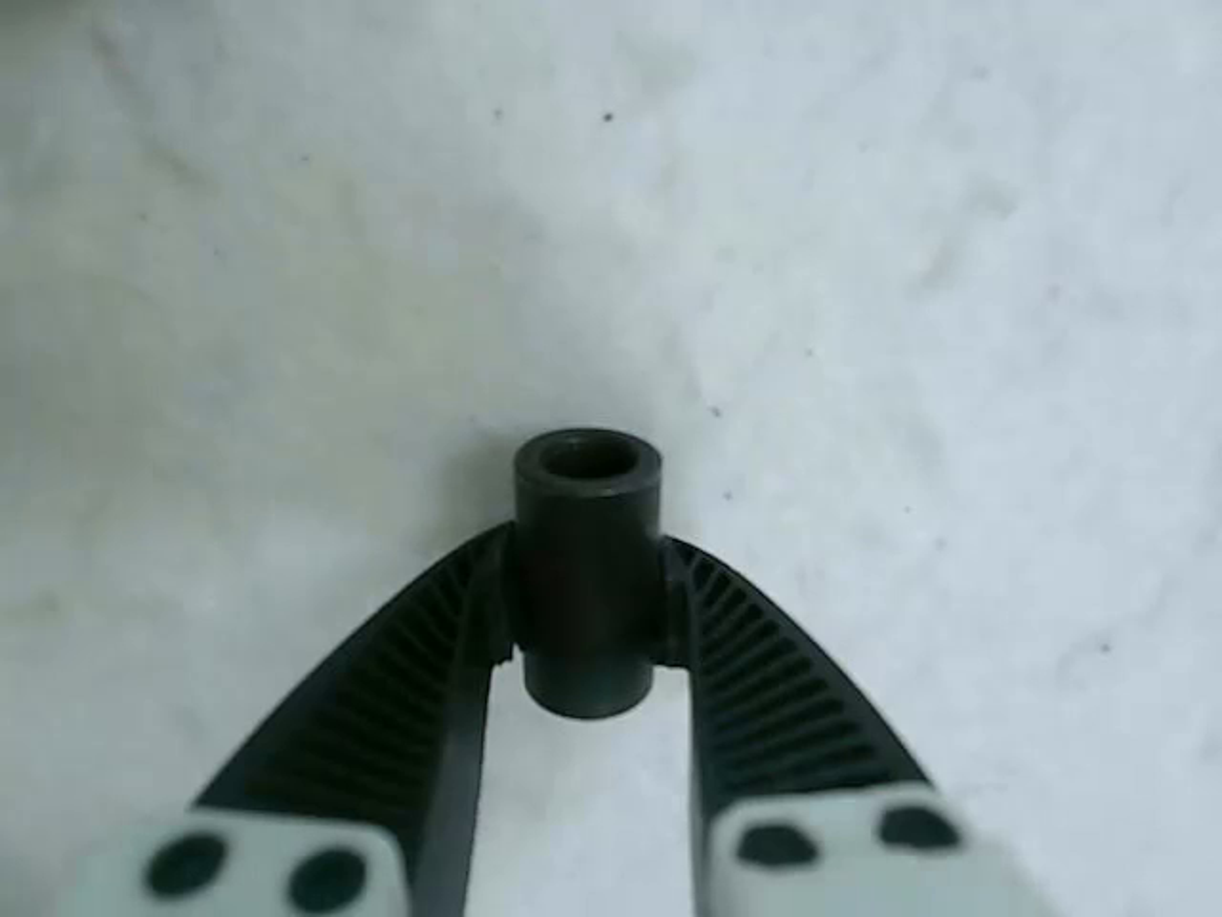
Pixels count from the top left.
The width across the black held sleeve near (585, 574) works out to 0.7 inches.
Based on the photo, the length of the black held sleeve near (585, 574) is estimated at 1.6 inches.
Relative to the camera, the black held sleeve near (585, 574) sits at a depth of 4.4 inches.
